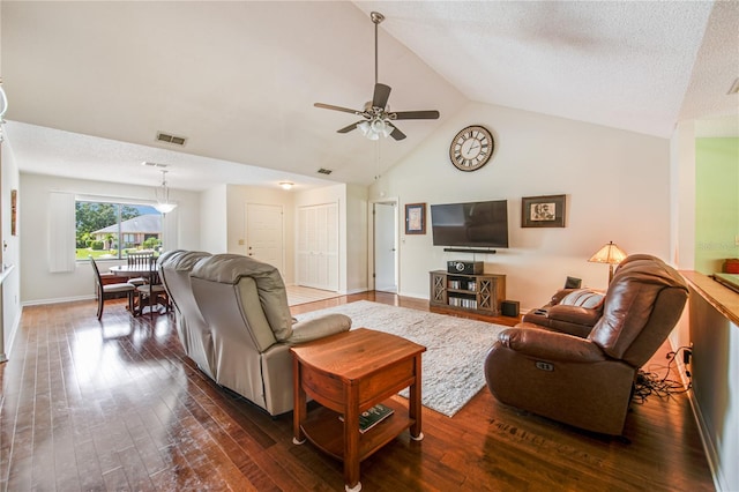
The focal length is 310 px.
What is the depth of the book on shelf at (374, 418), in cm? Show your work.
Opposite edges: (359, 431), (393, 409)
Actual size: about 25.0 cm
Size in the image = sqrt((393 - 359)^2 + (431 - 409)^2) = 40 px
Depth = focal length * actual size / size in the image = 310 * 25.0 / 40 = 193.8 cm
